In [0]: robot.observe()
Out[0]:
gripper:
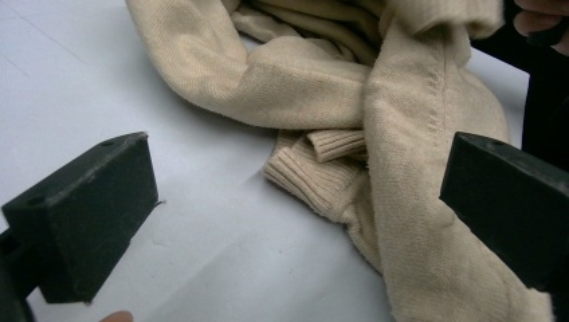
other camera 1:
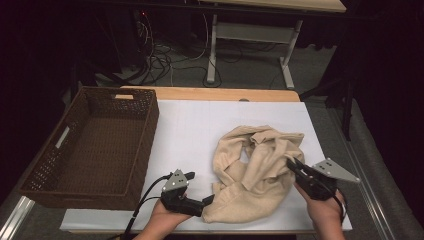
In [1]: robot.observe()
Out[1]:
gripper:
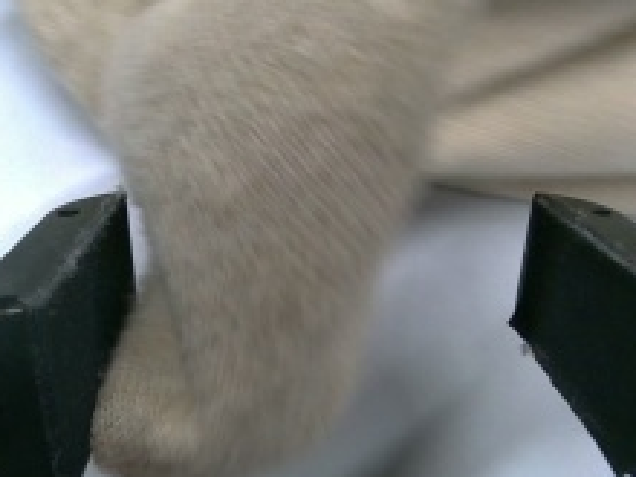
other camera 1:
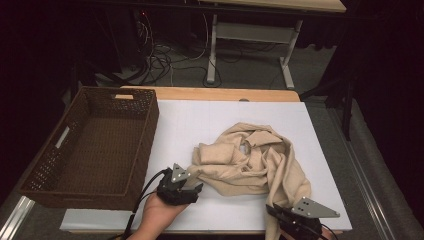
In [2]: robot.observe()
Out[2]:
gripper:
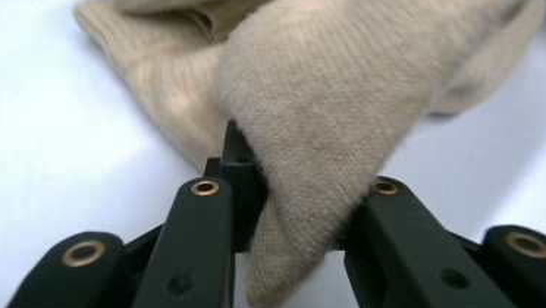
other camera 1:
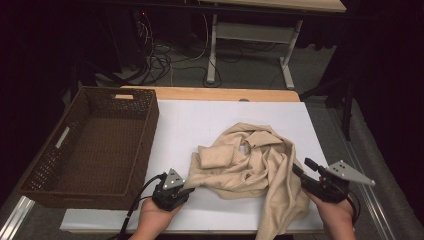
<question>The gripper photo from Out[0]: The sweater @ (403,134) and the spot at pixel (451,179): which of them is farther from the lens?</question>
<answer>The sweater @ (403,134).</answer>
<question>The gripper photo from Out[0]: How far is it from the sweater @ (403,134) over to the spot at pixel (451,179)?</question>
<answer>6.0 cm.</answer>
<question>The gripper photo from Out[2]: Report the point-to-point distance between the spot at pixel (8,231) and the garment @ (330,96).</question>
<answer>11.1 cm.</answer>
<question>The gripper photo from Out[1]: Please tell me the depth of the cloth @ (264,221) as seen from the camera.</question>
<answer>8.6 cm.</answer>
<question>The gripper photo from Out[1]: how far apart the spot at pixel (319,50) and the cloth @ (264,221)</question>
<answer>2.4 cm.</answer>
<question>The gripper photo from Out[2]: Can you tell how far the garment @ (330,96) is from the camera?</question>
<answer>8.0 cm.</answer>
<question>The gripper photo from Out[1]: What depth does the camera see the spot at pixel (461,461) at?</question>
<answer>11.5 cm.</answer>
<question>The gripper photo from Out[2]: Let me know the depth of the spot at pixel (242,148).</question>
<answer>9.1 cm.</answer>
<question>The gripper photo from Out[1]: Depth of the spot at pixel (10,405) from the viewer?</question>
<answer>7.4 cm.</answer>
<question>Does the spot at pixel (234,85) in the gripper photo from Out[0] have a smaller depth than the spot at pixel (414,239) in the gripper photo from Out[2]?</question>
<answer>No.</answer>
